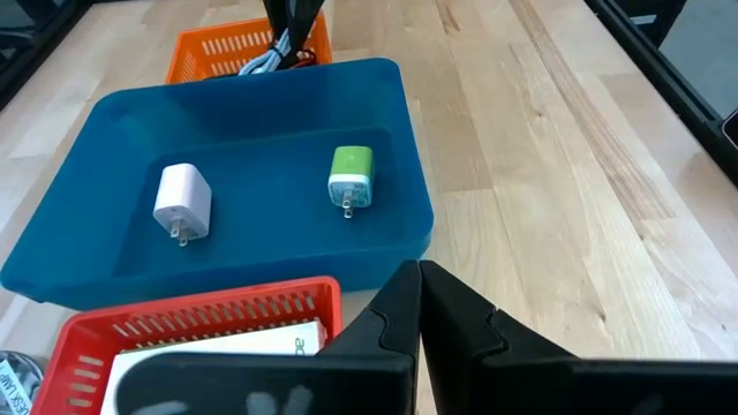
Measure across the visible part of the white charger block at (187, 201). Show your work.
Real size ≈ 4.0 cm
Endpoints: (155, 198), (209, 203)
Apparent size = sqrt((209 - 155)^2 + (203 - 198)^2) = 54 px
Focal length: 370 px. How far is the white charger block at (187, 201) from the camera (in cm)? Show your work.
Depth = focal length * real size / apparent size = 370 * 4.0 / 54 = 27.4 cm
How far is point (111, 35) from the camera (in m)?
0.521
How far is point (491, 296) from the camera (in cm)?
25.3
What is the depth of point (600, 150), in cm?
32.4
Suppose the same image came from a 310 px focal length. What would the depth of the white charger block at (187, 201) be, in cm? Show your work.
Depth = focal length * real size / apparent size = 310 * 4.0 / 54 = 23.0 cm
